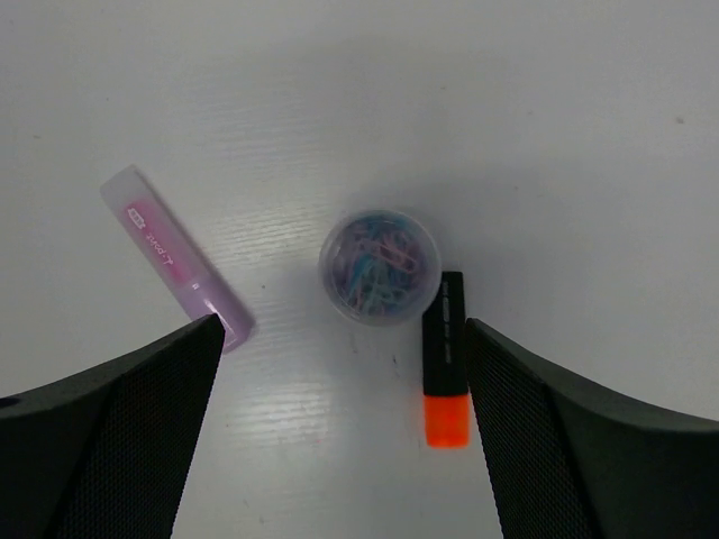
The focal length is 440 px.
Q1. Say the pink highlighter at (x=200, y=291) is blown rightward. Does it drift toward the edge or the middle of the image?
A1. The middle.

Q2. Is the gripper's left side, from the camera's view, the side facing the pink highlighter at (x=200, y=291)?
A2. Yes.

